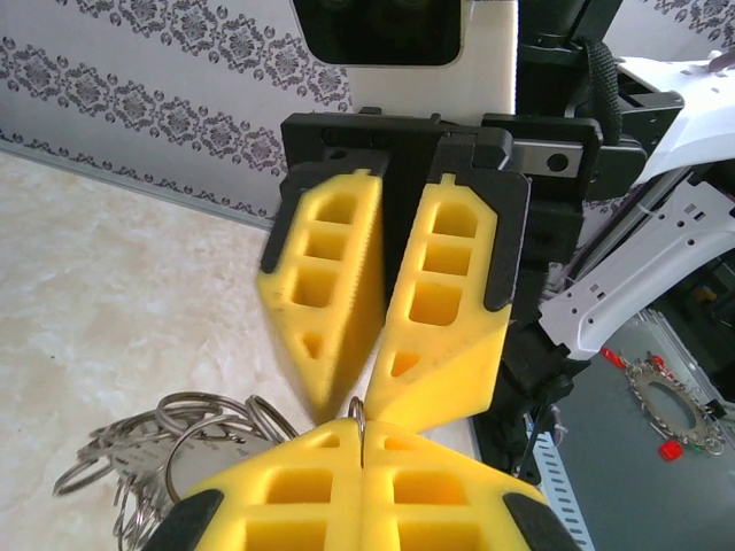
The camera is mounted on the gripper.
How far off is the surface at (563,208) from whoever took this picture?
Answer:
Roughly 13.9 cm
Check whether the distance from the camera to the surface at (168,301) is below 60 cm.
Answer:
Yes
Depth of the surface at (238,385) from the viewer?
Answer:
Roughly 46.2 cm
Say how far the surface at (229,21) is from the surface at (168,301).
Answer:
Roughly 35.2 cm
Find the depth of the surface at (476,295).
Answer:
Roughly 9.9 cm
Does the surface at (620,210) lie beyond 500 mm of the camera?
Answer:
Yes
